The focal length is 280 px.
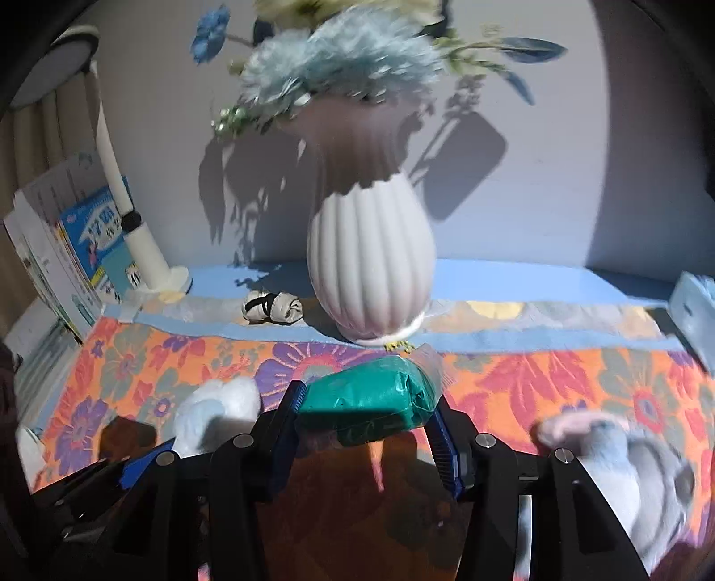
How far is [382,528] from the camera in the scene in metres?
0.11

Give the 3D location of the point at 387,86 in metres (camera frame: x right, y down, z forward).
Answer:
(0.012, -0.101, 0.089)

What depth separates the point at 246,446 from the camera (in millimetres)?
74

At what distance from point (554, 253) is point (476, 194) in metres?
0.12

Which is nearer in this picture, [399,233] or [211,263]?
[399,233]

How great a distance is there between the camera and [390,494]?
0.403ft

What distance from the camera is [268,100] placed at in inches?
3.79

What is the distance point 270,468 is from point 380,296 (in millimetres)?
120

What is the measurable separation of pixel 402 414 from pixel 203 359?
7.85 inches

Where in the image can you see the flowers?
[339,62]

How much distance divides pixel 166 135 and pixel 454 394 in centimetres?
45.2

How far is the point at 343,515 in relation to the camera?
116 mm

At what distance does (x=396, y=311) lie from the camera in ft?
0.58

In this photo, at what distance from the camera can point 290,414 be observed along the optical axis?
0.10 meters

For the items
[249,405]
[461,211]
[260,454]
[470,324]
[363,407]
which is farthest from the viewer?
[461,211]

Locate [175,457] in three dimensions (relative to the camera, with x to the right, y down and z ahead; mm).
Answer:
(-58, 44, 64)

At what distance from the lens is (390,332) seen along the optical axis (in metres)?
0.20

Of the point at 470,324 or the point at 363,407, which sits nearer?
the point at 363,407
